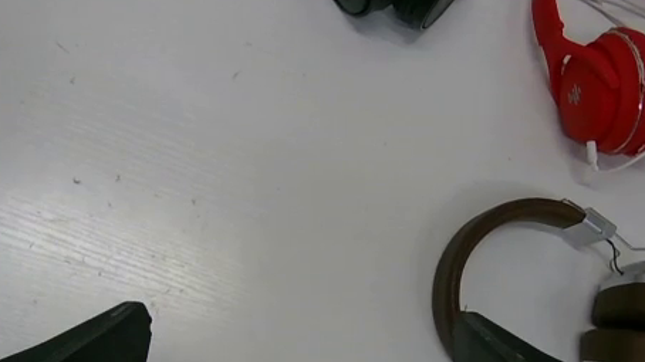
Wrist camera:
Relative to the brown ear cup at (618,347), is the camera's pointing error a leftward one?
=> yes
To move the brown ear cup away from the middle of the image, do I slide it left or right?
=> right
